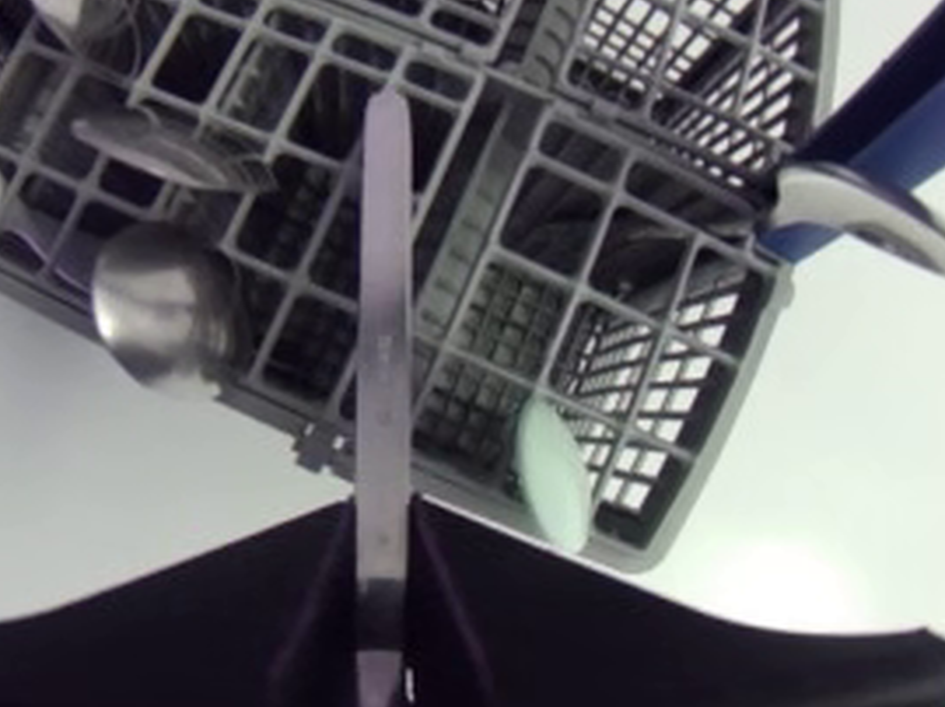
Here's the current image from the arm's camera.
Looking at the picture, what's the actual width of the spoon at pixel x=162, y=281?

23 millimetres

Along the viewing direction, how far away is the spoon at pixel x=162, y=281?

116 millimetres

